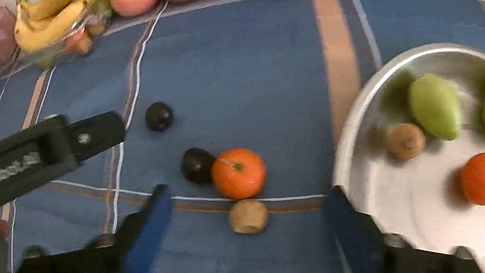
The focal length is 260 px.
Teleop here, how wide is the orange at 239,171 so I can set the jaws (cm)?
3.6 cm.

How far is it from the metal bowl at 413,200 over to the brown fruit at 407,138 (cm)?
4.5 cm.

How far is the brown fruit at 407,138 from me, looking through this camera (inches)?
5.9 in.

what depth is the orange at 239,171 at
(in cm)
16.5 cm.

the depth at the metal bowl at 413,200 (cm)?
15.0 cm.

